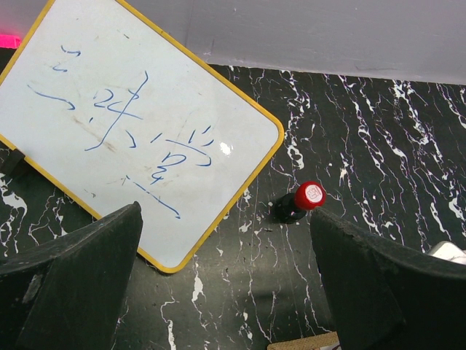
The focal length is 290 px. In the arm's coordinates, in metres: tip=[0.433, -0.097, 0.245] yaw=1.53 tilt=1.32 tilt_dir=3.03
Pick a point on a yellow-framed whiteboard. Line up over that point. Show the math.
Yellow-framed whiteboard: pixel (132, 124)
Spot straight below the gripper: (178, 264)
Offset right in the image ≈ -0.070 m
Offset up in the image ≈ 0.137 m
Image right, in the arm's axes = (cos(yaw), sin(yaw)) = (cos(1.53), sin(1.53)) = (0.041, 0.999)
Image up, in the arm's axes = (-sin(yaw), cos(yaw)) = (-0.999, 0.041)
Move = offset right × image right + offset up × image up = -0.070 × (0.041, 0.999) + 0.137 × (-0.999, 0.041) = (-0.140, -0.064) m
New position = tip + move = (0.433, -0.097) + (-0.140, -0.064) = (0.293, -0.161) m
Length of the move = √((-0.140)² + (-0.064)²) = 0.154 m
Lined up already (within 0.02 m)? 0.154 ≥ 0.02, so no
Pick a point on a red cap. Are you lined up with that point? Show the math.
Red cap: pixel (313, 194)
Spot straight below the gripper: (178, 264)
Offset right in the image ≈ 0.152 m
Offset up in the image ≈ 0.084 m
Image right, in the arm's axes = (cos(yaw), sin(yaw)) = (cos(1.53), sin(1.53)) = (0.041, 0.999)
Image up, in the arm's axes = (-sin(yaw), cos(yaw)) = (-0.999, 0.041)
Move = offset right × image right + offset up × image up = 0.152 × (0.041, 0.999) + 0.084 × (-0.999, 0.041) = (-0.078, 0.155) m
New position = tip + move = (0.433, -0.097) + (-0.078, 0.155) = (0.355, 0.058) m
Length of the move = √((-0.078)² + 0.155²) = 0.174 m
Lined up (within 0.02 m)? 0.174 ≥ 0.02, so no
